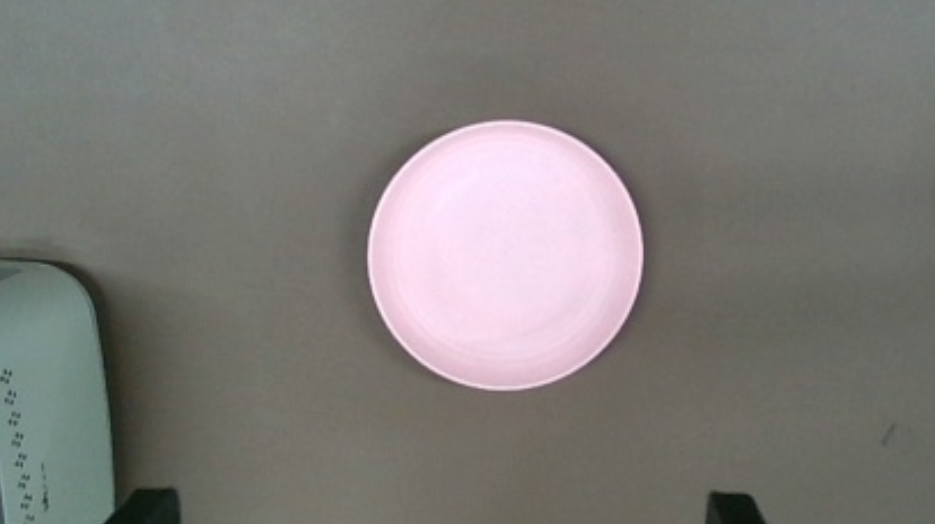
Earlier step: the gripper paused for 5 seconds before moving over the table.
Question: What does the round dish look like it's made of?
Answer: It looks like it's made of plastic.

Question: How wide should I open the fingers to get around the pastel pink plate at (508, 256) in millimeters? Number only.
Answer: 201

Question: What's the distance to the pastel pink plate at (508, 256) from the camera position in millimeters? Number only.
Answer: 665

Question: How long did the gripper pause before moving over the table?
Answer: 5 seconds

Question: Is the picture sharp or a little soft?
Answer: A little soft

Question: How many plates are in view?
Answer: One

